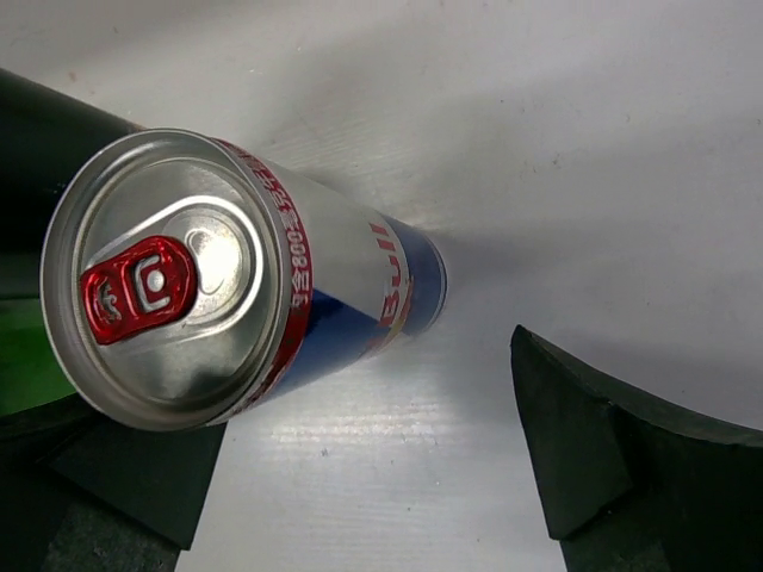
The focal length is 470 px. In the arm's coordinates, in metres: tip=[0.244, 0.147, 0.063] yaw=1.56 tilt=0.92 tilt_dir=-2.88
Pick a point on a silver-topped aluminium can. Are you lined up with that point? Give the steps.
Silver-topped aluminium can: pixel (212, 280)
Where the gripper would land if lowered straight down: (414, 328)
Error right in the picture ≈ 0.000 m
Error up in the picture ≈ 0.019 m
Picture right, in the arm's axes = (cos(yaw), sin(yaw)) = (cos(1.56), sin(1.56)) = (0.011, 1.000)
Picture up, in the arm's axes = (-sin(yaw), cos(yaw)) = (-1.000, 0.011)
Move = error right × picture right + error up × picture up = 0.000 × (0.011, 1.000) + 0.019 × (-1.000, 0.011) = (-0.019, 0.000) m
Goal = tip + move = (0.244, 0.147) + (-0.019, 0.000) = (0.225, 0.147) m
Distance to move = √((-0.019)² + 0.000²) = 0.019 m
Lined up (within 0.02 m)? 0.019 < 0.02, so yes
